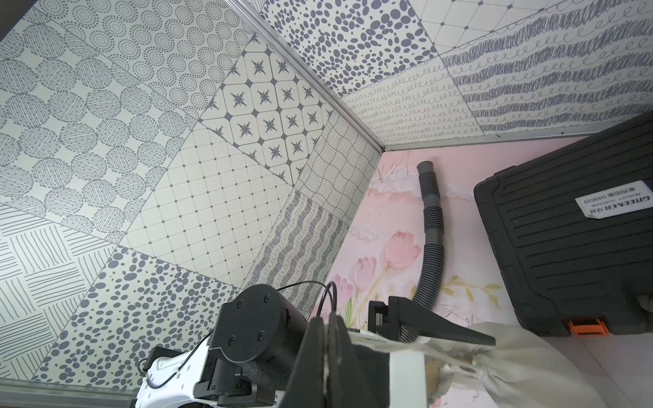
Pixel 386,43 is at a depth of 548 mm.
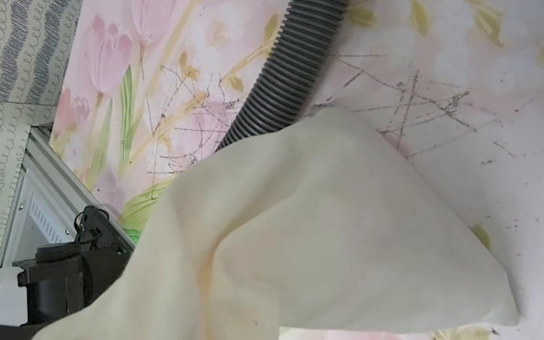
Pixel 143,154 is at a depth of 503 mm.
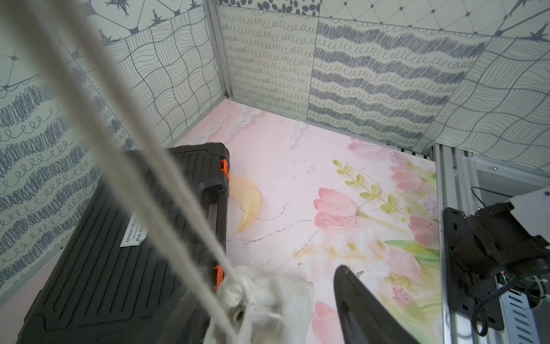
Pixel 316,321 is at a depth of 326 mm.
